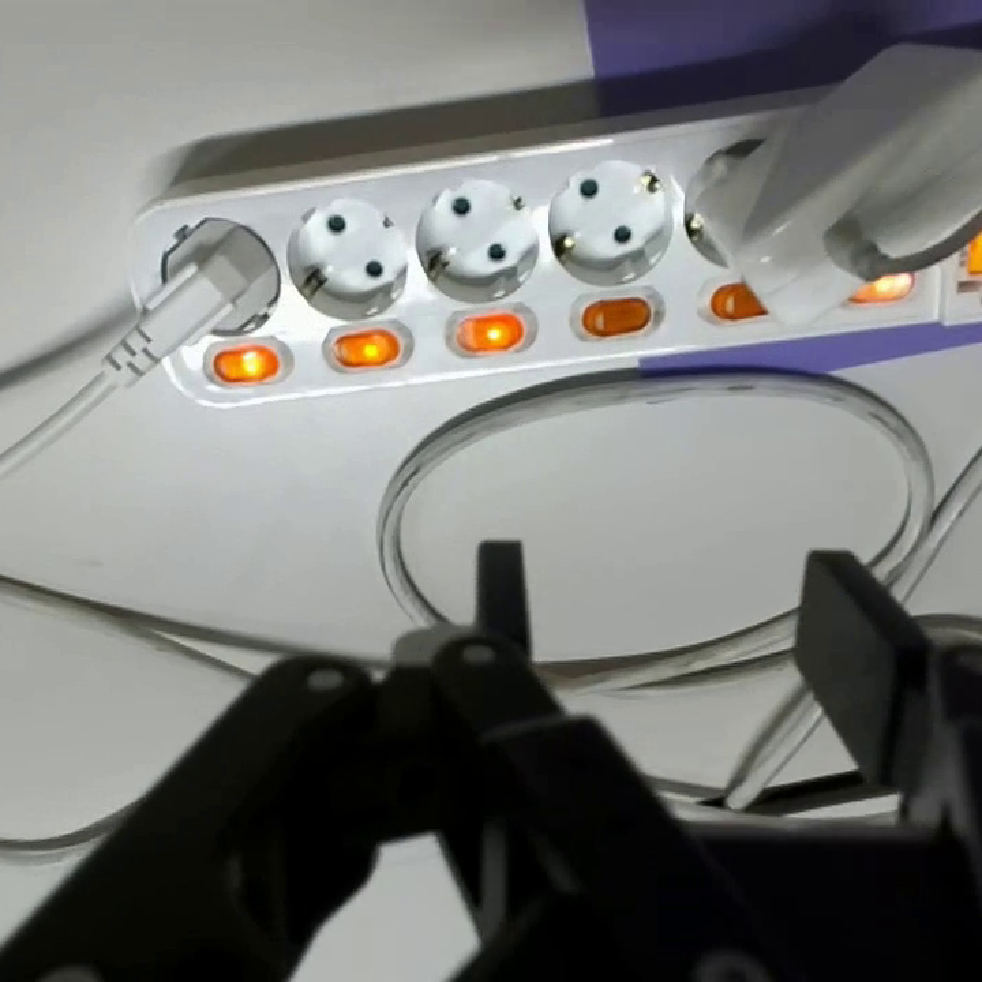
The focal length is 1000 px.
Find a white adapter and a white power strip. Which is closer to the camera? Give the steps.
White adapter: pixel (898, 154), depth ≈ 22.6 cm
White power strip: pixel (498, 254), depth ≈ 33.4 cm
Comparison: 22.6 < 33.4
Closer to the camera: white adapter
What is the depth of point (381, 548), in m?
0.41
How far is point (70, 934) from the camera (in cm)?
8.0
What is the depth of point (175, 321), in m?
0.31
